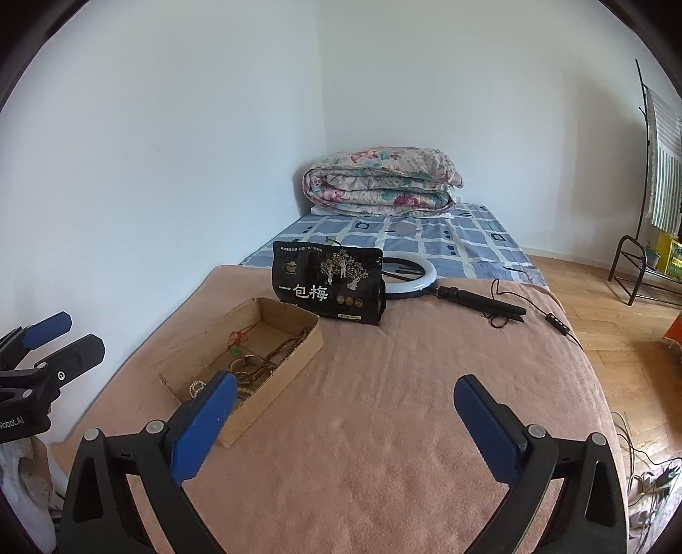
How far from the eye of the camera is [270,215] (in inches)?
40.79

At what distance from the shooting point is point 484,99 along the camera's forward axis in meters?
1.081

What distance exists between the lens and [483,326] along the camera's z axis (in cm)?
48.3

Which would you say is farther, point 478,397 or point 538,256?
point 538,256

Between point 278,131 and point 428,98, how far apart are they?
95.6cm

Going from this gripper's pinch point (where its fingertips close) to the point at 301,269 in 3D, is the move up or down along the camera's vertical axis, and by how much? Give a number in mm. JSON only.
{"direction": "up", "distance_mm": 92}

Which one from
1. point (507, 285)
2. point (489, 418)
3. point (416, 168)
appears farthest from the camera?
point (416, 168)

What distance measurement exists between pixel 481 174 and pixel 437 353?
144.7cm

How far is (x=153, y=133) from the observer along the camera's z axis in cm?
41.8

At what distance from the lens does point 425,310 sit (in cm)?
54.5

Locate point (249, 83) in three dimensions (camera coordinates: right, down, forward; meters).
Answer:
(-0.351, -0.795, 0.691)

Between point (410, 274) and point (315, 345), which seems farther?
point (410, 274)

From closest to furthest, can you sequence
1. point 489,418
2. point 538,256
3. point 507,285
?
point 489,418 → point 507,285 → point 538,256

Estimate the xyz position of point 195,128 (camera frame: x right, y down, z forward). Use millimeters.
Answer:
(-420, -479, 545)

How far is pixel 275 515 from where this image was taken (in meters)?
0.222

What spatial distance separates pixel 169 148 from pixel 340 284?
57.0cm

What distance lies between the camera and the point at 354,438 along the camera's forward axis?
31.4 cm

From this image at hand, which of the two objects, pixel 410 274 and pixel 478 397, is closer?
pixel 478 397

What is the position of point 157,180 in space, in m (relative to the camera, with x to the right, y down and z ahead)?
(-0.459, -0.285, 0.482)

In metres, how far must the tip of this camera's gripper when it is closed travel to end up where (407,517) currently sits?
0.242

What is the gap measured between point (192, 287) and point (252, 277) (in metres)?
0.185

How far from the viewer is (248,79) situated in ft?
2.234

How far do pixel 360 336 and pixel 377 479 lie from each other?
0.274 metres

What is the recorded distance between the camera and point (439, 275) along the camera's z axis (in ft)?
2.240

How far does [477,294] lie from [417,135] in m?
1.282

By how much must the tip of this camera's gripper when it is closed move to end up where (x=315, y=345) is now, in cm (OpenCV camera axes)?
(-4.9, 4.8, 31.2)

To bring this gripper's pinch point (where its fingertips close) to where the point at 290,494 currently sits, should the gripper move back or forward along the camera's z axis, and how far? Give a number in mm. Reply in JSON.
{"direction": "forward", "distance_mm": 118}
